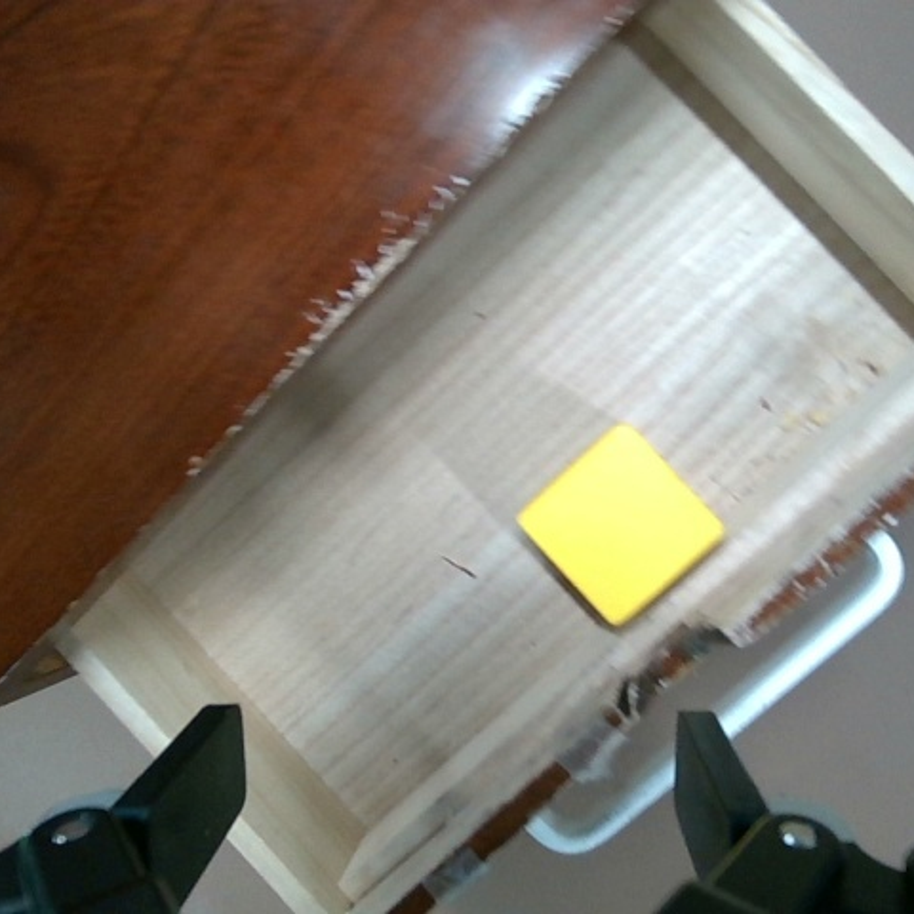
Measure how far the drawer at <703, 258> and the yellow block at <617, 522> are from each other. [millimetres] It comes to 113 mm.
Looking at the yellow block, how wide is it (millimetres)? Around 49 mm across.
Of the drawer and the yellow block, which has the smaller depth? the yellow block
